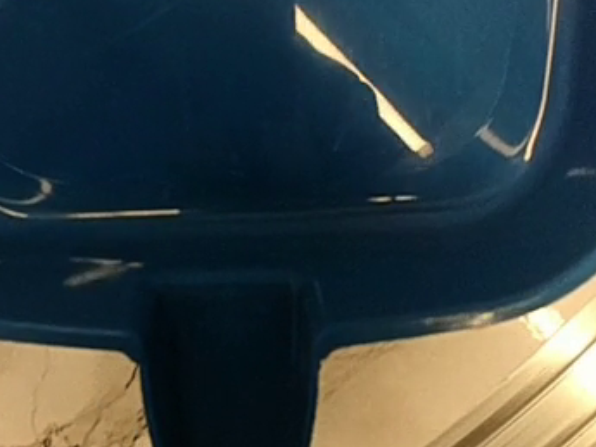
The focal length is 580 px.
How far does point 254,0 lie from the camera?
0.256 ft

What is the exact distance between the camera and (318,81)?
81mm

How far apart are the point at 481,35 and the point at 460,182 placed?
2.2 centimetres

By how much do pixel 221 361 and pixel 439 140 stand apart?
0.04m

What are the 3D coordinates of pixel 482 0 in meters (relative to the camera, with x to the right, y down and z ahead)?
(0.028, -0.033, 0.080)

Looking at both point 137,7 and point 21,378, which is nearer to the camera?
point 137,7

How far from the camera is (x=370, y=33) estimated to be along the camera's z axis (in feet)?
0.26

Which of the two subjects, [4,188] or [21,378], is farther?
[21,378]

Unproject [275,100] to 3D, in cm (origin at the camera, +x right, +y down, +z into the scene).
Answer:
(-0.3, -1.7, 8.1)

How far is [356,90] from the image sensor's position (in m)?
0.08

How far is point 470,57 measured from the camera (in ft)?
0.27

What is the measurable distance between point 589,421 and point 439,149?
148mm

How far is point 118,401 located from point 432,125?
118 millimetres

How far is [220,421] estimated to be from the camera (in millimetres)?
71

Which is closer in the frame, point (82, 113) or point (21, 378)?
point (82, 113)

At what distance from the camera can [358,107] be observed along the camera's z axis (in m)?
0.08

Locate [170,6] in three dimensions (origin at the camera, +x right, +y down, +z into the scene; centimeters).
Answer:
(-1.8, -3.1, 7.7)

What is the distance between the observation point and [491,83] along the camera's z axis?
0.08 meters

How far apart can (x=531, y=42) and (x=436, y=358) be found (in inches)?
4.01

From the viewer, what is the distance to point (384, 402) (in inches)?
6.36
